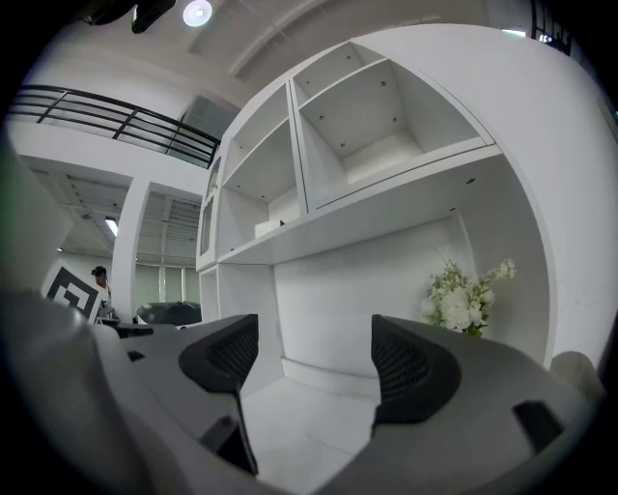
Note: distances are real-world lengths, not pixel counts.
point-to-point distance the point at x=334, y=325–the point at x=312, y=188	0.415 m
sensor-to-point at x=334, y=325 distance	0.441 m
Euclidean the point at x=333, y=273–the point at x=239, y=124	2.135 m
the point at x=333, y=273-the point at x=312, y=188 closer to camera	The point at x=312, y=188
the point at x=239, y=124 distance from lens	1.416 m
the point at x=184, y=189 camera distance	1.419 m
